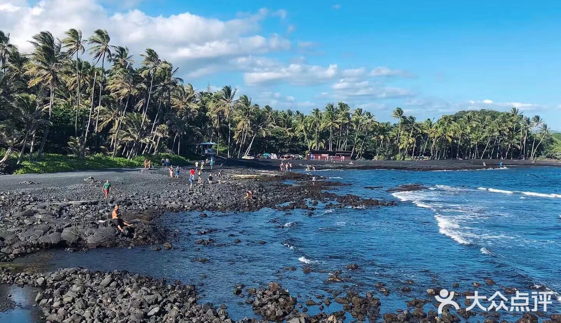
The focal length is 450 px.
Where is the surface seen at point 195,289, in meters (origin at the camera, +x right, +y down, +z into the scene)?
(-3.05, 4.59, 16.20)

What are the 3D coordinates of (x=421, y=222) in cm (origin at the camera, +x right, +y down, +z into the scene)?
(988, 431, 3178)

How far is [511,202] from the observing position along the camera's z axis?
43906mm

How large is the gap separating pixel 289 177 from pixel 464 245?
38.9 m

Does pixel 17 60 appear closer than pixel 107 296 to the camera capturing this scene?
No

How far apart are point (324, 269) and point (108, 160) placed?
43384 mm

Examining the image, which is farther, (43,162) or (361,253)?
(43,162)

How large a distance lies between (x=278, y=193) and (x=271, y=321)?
3074 centimetres

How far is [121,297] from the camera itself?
14289mm

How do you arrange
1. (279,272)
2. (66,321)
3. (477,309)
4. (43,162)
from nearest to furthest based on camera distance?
1. (66,321)
2. (477,309)
3. (279,272)
4. (43,162)

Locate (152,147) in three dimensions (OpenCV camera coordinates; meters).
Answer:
(-20.47, -2.32, 72.56)

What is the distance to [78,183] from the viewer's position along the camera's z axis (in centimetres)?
3894

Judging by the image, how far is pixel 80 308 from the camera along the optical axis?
13367mm

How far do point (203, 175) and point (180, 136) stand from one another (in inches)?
987

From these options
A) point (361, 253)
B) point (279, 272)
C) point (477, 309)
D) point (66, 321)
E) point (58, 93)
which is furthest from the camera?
point (58, 93)

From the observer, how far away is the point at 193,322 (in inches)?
505

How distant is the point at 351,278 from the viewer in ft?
60.0

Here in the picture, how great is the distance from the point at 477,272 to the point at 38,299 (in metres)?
17.0

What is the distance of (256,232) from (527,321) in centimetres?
1551

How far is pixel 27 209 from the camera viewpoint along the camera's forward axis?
25.4 meters

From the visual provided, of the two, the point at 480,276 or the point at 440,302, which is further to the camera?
the point at 480,276

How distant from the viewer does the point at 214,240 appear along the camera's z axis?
2362cm

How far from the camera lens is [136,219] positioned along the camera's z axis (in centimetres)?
2714
